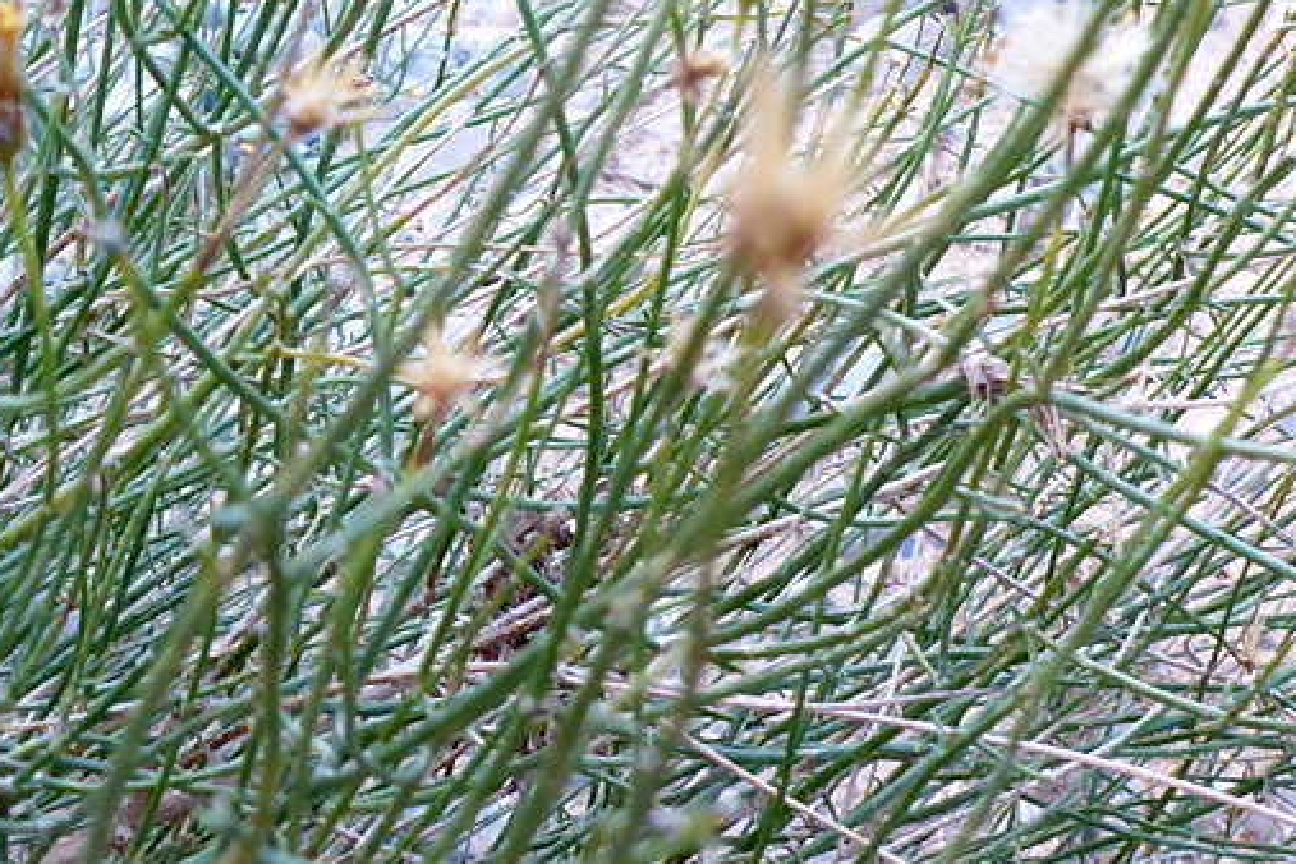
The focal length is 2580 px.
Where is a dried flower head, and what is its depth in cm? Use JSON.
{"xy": [783, 198], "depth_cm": 18.6}
